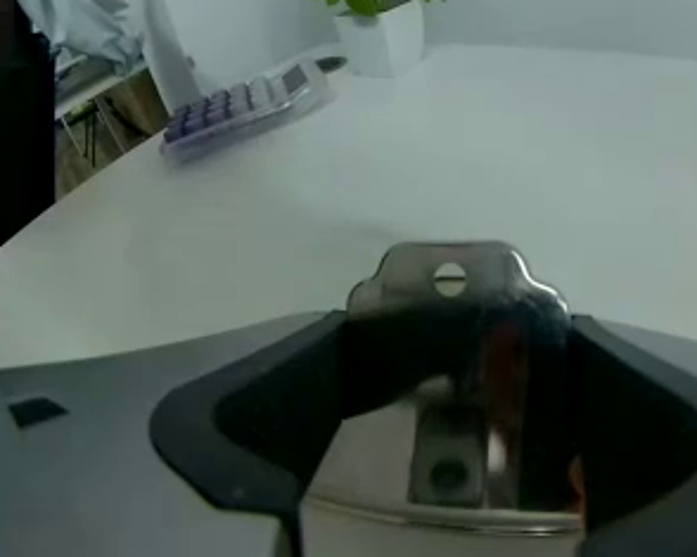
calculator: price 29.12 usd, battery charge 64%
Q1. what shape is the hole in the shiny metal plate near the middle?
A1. it's round.

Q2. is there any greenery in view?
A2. yes, some green leaves show at the top edge.

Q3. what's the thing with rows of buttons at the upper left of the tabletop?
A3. it looks like a calculator with purple and pale keys.

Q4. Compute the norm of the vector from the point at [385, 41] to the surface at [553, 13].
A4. 24.5 cm

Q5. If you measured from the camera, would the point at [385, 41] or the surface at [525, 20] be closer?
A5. The point at [385, 41]

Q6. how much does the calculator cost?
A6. 29.12 usd

